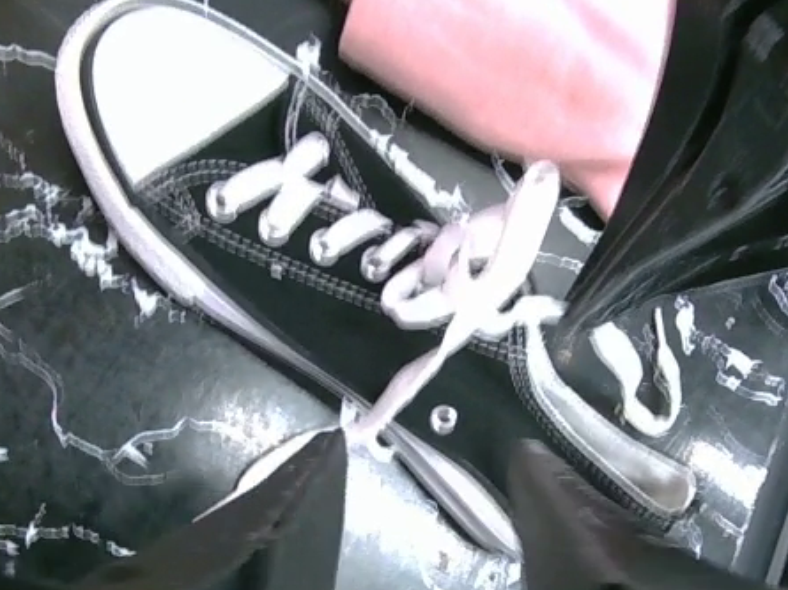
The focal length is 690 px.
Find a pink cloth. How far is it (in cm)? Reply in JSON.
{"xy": [526, 38], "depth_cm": 28.8}
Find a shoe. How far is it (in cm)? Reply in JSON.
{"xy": [289, 220], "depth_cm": 20.9}
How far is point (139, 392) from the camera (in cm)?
23.2
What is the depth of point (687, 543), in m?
0.318
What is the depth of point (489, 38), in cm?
28.2
